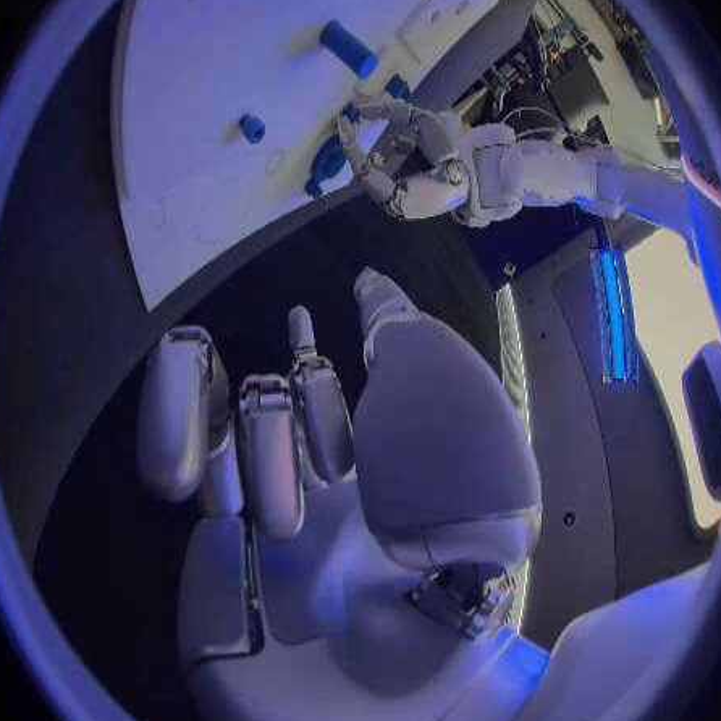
How far from the camera would you say point x=309, y=131 is? Use a full sentence.
The range from the camera to point x=309, y=131 is 6.7 inches.
Distance, point x=243, y=262 to point x=309, y=131? Use a full sentence.
The estimated distance from point x=309, y=131 to point x=243, y=262 is 7.3 inches.
Tell me the distance from the camera to point x=243, y=262. Use a full sentence.
The estimated depth of point x=243, y=262 from the camera is 11.3 inches.
